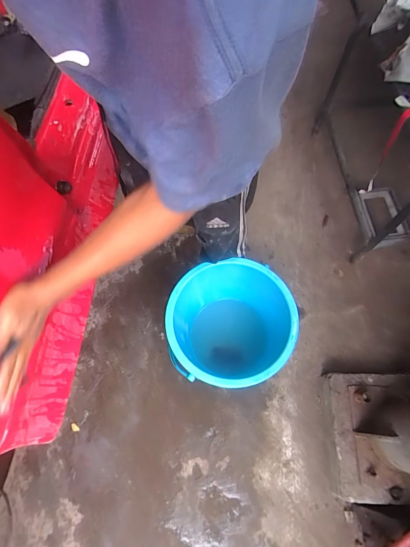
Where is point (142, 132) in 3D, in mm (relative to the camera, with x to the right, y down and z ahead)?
(-56, -125, 278)

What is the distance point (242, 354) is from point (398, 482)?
520 mm

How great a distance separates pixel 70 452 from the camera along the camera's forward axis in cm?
97.7

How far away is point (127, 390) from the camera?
1.047 metres

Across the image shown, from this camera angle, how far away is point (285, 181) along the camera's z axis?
1268 mm

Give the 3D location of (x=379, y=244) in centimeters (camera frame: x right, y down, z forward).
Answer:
(55.6, -9.4, 100.3)

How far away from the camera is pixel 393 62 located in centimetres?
77.6

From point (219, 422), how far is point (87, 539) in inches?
18.88

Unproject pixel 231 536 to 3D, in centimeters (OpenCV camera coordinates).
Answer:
(7.4, 73.7, 87.9)

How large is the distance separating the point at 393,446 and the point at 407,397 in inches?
5.09

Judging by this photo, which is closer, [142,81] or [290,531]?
[142,81]

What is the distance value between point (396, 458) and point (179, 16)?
0.969 meters

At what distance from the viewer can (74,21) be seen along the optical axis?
0.210 meters

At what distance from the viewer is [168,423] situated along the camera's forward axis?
100.0 centimetres

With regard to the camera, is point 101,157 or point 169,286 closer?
point 101,157

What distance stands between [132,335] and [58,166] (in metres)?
0.662

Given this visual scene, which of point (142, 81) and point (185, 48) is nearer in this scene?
point (185, 48)

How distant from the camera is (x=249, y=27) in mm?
151

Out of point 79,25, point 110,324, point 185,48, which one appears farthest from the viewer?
point 110,324

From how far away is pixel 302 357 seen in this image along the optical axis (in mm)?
1054

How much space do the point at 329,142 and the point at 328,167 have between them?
93mm

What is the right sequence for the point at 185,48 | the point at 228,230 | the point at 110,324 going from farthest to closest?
1. the point at 110,324
2. the point at 228,230
3. the point at 185,48

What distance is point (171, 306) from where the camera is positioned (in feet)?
2.716
